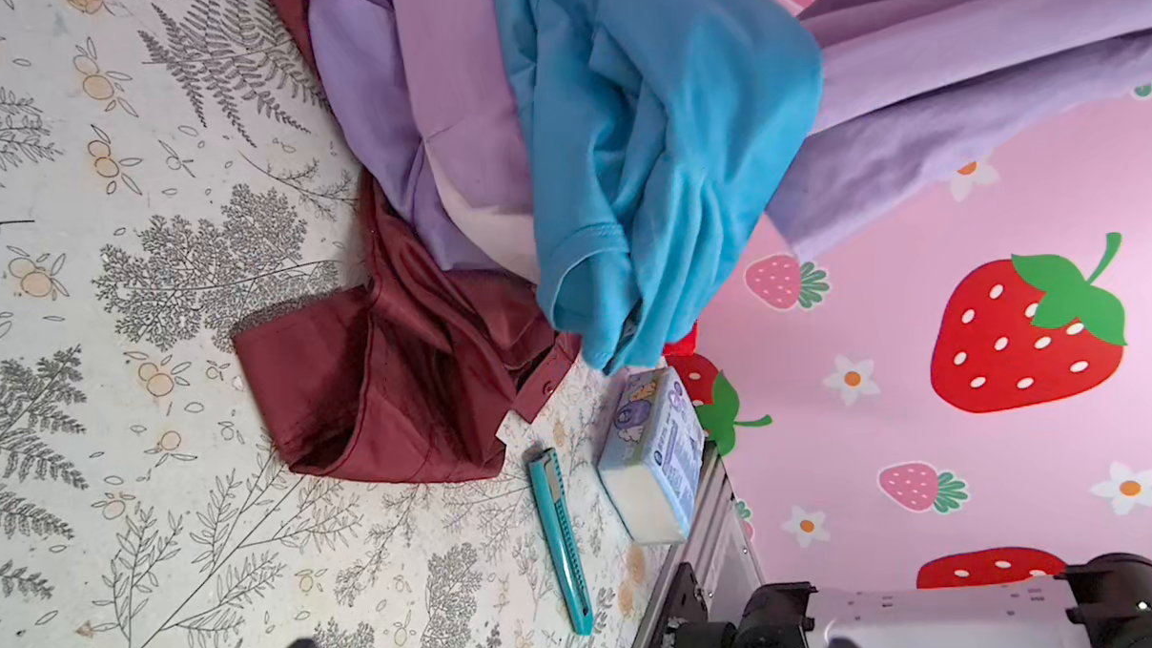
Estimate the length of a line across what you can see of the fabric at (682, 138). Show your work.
Physical size ≈ 14.7 cm
Edges: (531, 161), (811, 120)
Apparent size = sqrt((811 - 531)^2 + (161 - 120)^2) = 283 px
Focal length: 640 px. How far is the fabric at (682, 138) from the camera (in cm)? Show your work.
Depth = focal length * physical size / apparent size = 640 * 14.7 / 283 = 33.2 cm
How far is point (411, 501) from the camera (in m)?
0.404
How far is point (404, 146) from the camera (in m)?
0.419
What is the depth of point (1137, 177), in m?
0.598
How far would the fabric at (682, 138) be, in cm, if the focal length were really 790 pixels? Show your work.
Depth = focal length * physical size / apparent size = 790 * 14.7 / 283 = 41.0 cm
